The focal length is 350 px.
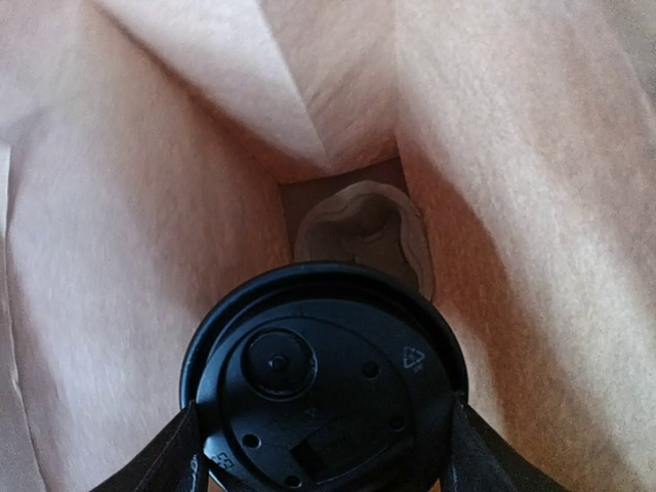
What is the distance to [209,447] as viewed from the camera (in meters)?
0.074

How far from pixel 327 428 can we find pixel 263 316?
32 millimetres

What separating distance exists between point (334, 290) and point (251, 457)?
4.9 centimetres

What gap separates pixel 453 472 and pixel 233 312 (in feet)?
0.222

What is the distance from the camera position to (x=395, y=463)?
7.7 centimetres

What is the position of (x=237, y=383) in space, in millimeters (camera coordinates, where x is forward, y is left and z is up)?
(81, 20, -35)

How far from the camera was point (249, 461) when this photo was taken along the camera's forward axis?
78mm

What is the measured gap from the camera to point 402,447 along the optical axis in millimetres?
77

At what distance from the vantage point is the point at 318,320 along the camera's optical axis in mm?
84

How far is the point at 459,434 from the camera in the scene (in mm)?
72

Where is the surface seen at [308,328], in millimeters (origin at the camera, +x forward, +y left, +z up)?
(84, 3, -21)

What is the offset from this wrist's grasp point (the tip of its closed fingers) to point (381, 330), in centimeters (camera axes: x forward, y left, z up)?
(-1.0, -1.4, 3.1)

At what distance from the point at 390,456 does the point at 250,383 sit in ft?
0.131

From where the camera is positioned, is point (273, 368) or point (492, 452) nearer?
point (492, 452)

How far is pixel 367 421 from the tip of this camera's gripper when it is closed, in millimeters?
20

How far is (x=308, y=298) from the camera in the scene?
0.086 metres

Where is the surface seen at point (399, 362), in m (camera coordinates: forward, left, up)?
(0.082, -0.019, -0.029)

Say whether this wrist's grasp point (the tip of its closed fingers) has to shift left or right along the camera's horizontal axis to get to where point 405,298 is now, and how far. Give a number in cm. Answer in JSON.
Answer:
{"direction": "right", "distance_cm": 2.1}

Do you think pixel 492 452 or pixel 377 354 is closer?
pixel 492 452

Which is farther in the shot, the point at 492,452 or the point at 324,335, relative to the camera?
the point at 324,335

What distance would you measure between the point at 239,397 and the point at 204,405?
1.0 centimetres

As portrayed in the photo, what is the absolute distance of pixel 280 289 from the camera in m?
0.092

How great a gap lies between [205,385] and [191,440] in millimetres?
15

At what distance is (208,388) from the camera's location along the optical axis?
0.269ft
